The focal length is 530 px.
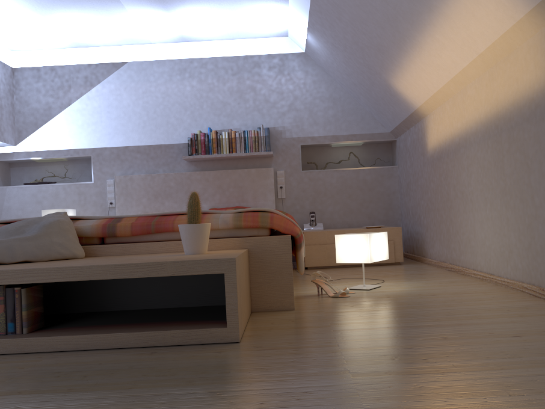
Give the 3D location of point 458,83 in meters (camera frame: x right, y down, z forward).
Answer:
(1.22, -0.79, 3.48)

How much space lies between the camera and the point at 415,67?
12.5 feet

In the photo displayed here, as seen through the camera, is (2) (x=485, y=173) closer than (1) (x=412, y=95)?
Yes

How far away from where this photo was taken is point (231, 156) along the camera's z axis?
5.40 metres

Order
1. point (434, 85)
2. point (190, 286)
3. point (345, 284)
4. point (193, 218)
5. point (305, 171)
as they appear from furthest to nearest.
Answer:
point (305, 171), point (434, 85), point (345, 284), point (190, 286), point (193, 218)

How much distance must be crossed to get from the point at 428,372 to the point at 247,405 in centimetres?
51

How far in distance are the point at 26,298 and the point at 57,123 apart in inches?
161

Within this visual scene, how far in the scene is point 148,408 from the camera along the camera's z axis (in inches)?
49.9

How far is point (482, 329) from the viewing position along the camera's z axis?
75.2 inches

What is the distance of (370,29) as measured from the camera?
12.7 ft

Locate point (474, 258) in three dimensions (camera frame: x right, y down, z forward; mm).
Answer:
(1309, 349, 3430)

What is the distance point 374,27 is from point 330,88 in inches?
72.2

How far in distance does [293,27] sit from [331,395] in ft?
14.9

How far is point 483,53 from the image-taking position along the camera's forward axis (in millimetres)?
2949

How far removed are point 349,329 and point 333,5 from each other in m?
2.82

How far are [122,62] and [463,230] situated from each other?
3.94m

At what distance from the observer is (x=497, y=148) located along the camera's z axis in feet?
9.76

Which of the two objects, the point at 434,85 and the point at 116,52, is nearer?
the point at 434,85

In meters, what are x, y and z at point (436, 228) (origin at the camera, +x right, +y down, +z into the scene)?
(1.32, 0.19, 4.27)

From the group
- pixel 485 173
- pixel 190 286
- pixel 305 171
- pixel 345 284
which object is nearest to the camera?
pixel 190 286

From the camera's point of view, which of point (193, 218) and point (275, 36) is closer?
point (193, 218)

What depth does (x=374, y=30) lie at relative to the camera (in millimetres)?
3840

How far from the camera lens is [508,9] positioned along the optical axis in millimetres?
2478
